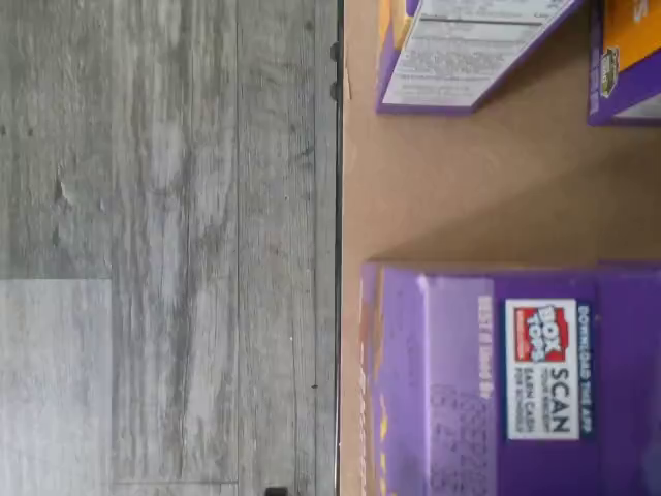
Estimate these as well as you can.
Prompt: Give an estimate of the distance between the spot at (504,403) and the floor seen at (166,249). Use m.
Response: 0.302 meters

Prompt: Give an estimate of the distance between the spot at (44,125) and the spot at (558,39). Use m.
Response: 0.294 meters

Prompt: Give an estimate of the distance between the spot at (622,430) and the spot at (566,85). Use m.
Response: 0.239 meters

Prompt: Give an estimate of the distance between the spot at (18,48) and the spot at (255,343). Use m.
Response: 0.228 meters

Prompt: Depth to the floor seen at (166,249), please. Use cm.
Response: 37.9 centimeters

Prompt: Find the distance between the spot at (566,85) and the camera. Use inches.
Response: 12.2 inches

